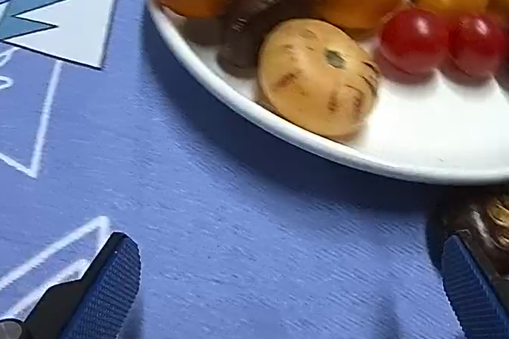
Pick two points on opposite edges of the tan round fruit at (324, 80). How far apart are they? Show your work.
Real span ≈ 4.5 cm
Edges: (262, 46), (372, 107)
Span in the image = √((372 − 262)² + (107 − 46)²) = 126 px
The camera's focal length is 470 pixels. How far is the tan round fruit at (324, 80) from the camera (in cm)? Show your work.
Distance from the camera = focal length × real span / span in the image = 470 × 4.5 / 126 = 16.8 cm
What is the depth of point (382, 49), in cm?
20.2
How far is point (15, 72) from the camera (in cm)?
20.0
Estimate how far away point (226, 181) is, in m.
0.177
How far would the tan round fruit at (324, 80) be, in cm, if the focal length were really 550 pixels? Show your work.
Distance from the camera = focal length × real span / span in the image = 550 × 4.5 / 126 = 19.6 cm
